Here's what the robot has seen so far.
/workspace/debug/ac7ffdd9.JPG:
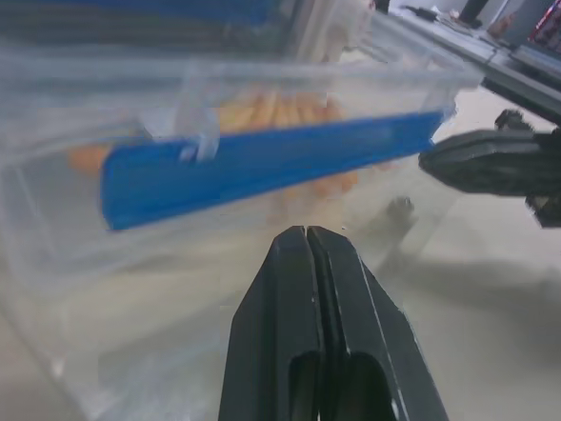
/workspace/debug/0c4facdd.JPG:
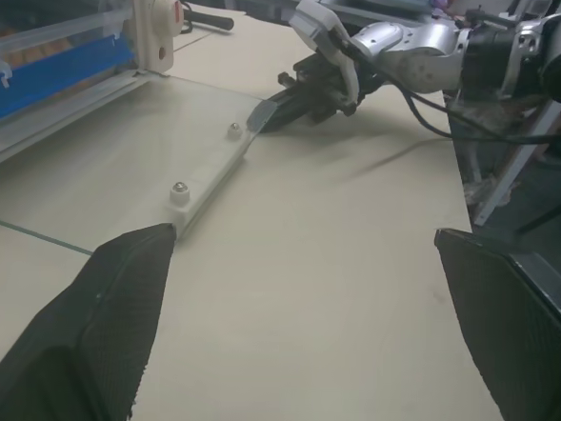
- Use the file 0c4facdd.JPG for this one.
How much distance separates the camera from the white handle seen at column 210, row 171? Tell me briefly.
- I'd estimate 11.5 inches.
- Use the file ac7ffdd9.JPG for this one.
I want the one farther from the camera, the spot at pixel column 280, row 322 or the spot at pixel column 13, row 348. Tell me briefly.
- The spot at pixel column 13, row 348, by depth.
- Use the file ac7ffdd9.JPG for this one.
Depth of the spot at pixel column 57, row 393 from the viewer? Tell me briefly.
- 4.9 inches from the camera.
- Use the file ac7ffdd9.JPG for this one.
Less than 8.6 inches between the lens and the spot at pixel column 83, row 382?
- Yes.
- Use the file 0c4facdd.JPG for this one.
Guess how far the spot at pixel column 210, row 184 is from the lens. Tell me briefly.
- Estimated at 10.8 inches.
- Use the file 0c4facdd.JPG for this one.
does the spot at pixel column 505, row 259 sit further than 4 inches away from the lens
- No.
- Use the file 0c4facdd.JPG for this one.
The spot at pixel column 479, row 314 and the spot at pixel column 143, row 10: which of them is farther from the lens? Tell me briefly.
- Looks like the spot at pixel column 143, row 10.
